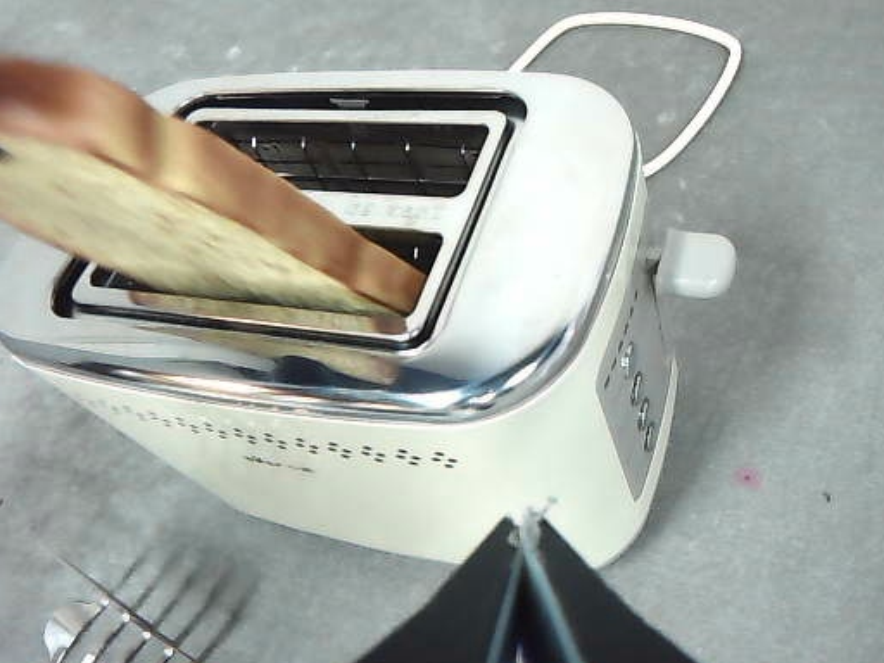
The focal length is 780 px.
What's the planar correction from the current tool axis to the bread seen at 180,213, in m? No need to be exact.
Move 0.09 metres to the left and 0.04 metres up.
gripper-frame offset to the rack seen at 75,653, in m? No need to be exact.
In the tool frame, the offset from the fingertips to the rack seen at 75,653 is 0.26 metres to the left, 0.23 metres down and 0.24 metres forward.
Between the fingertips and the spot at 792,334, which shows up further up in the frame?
The spot at 792,334 is further up in the frame.
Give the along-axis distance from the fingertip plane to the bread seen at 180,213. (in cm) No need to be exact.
9 centimetres along the approach axis.
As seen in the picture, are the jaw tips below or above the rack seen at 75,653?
The jaw tips appear above the rack seen at 75,653 in the picture.
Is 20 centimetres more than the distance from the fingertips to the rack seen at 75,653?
No
